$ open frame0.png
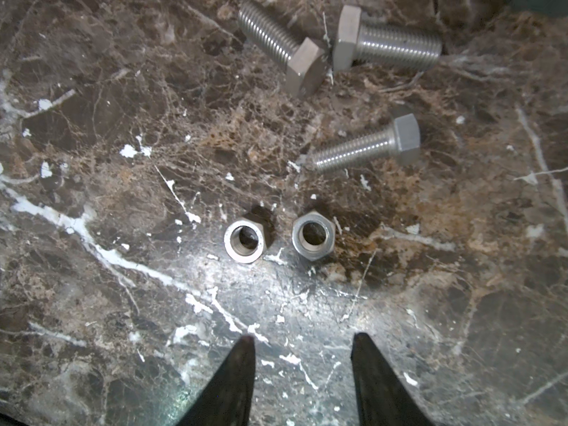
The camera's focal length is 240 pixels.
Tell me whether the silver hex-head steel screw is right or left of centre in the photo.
right
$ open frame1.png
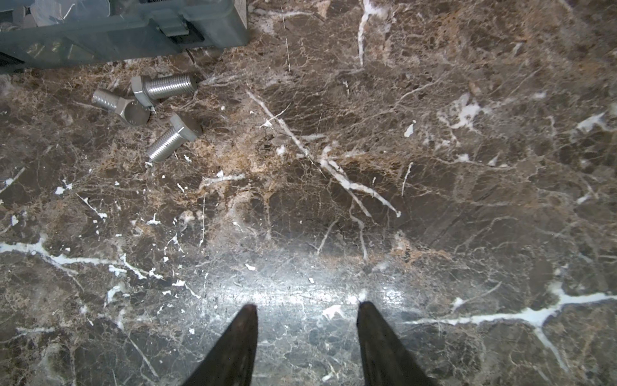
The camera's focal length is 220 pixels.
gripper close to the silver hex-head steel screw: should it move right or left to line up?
left
